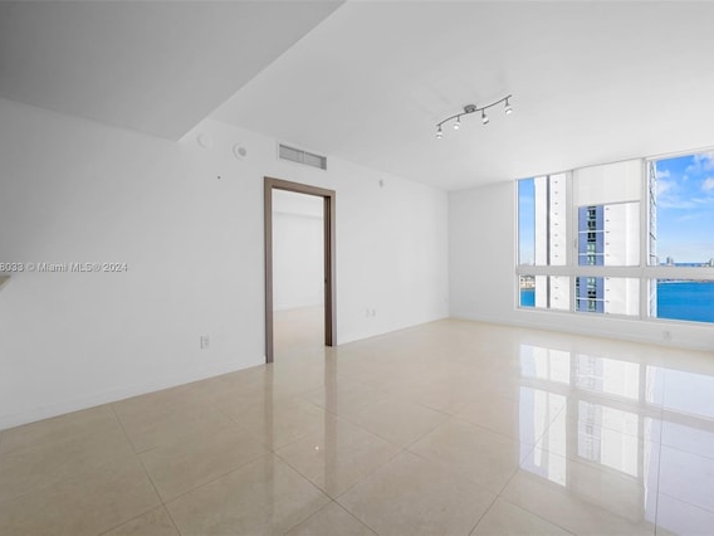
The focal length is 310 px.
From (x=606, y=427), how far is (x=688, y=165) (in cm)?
455

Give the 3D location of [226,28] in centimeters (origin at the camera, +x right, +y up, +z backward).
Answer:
(-64, 120, -158)

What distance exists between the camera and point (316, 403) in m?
2.78

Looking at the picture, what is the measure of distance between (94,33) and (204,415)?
2555 mm

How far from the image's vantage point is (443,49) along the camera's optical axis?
221cm

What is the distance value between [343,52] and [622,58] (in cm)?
209

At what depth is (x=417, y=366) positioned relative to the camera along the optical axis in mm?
3692

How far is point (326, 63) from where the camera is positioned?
2.39 metres

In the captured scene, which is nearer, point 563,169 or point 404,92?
point 404,92

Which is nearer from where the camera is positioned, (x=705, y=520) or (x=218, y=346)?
(x=705, y=520)

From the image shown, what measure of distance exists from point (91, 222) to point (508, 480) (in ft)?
12.0

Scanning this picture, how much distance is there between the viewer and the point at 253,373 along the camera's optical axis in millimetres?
3534

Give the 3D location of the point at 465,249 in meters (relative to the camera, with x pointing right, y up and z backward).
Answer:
(2.39, 0.40, -6.66)

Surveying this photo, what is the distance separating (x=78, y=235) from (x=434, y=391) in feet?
11.2

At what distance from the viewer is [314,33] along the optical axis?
206 cm

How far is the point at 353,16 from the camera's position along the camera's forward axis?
1.92 meters

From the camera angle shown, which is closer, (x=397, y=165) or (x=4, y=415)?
(x=4, y=415)

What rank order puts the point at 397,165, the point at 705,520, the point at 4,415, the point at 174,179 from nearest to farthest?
the point at 705,520 → the point at 4,415 → the point at 174,179 → the point at 397,165

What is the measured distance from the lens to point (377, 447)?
2.09m

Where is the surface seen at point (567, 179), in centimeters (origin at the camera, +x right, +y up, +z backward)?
(375, 157, -537)

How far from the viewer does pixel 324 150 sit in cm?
434

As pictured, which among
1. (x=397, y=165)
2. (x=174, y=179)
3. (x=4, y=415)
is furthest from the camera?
(x=397, y=165)

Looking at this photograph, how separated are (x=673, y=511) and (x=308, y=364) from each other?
3193 millimetres
